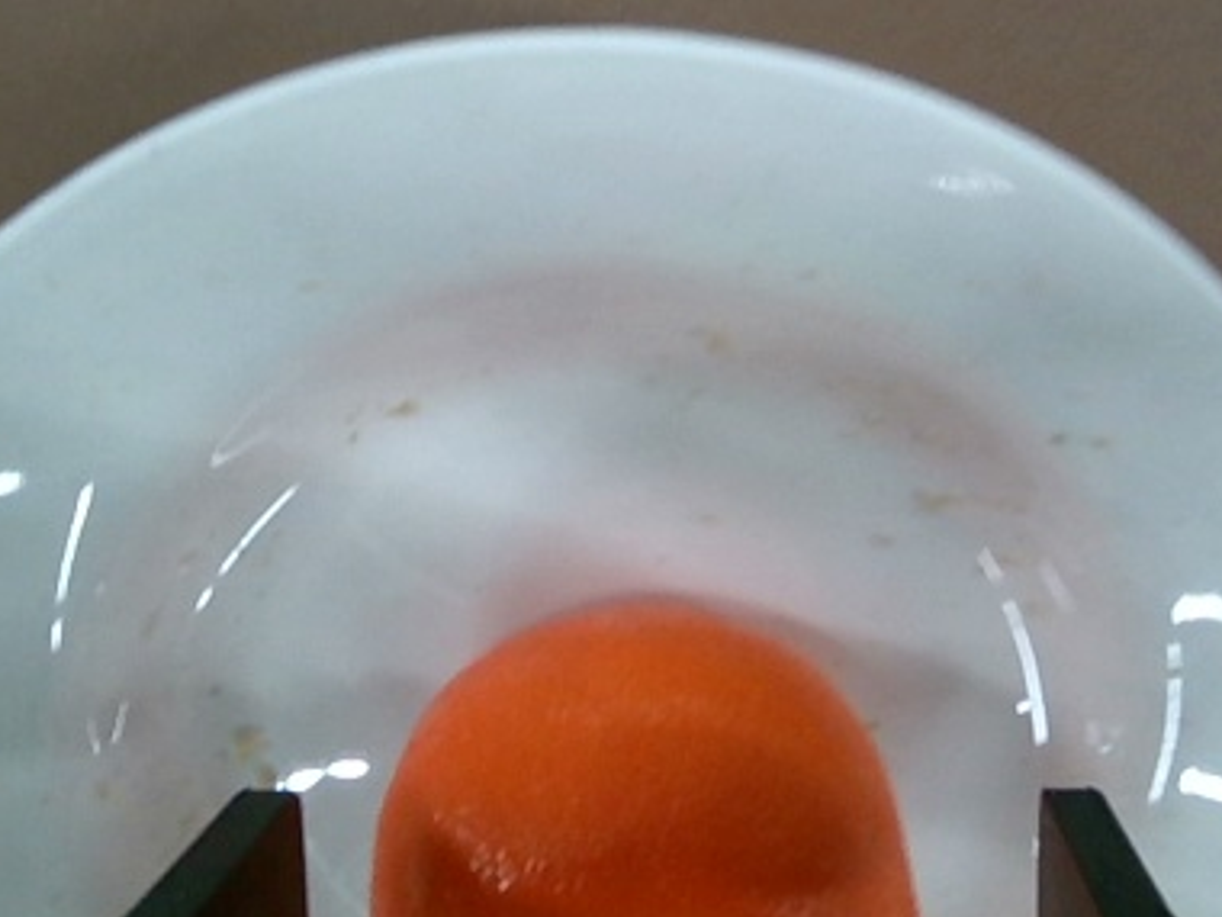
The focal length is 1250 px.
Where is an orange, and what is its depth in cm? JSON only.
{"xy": [651, 844], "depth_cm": 14.3}
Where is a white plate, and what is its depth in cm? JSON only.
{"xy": [580, 236], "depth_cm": 16.4}
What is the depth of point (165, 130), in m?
0.141
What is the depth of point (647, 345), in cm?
17.5
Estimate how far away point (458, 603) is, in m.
0.191
